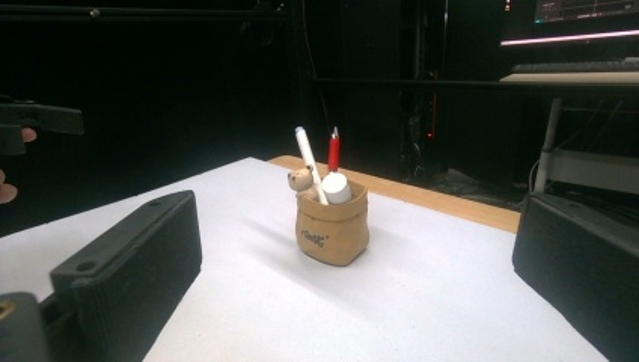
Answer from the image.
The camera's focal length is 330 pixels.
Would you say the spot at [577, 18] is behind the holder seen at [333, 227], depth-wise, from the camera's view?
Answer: Yes
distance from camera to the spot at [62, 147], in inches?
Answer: Around 40.9 in
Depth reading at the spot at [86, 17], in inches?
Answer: Around 38.0 in
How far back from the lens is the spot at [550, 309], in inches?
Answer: Around 11.0 in
